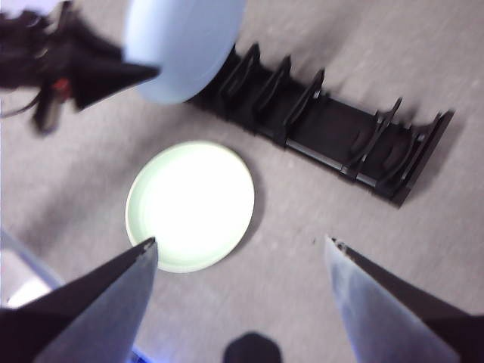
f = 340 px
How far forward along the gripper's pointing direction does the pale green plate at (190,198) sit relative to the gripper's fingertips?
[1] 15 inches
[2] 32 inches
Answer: 1
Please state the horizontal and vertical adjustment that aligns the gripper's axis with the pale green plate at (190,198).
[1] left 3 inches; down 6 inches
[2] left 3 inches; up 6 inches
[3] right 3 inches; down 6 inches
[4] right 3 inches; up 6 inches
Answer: 1
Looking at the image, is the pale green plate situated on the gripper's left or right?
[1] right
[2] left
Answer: 2
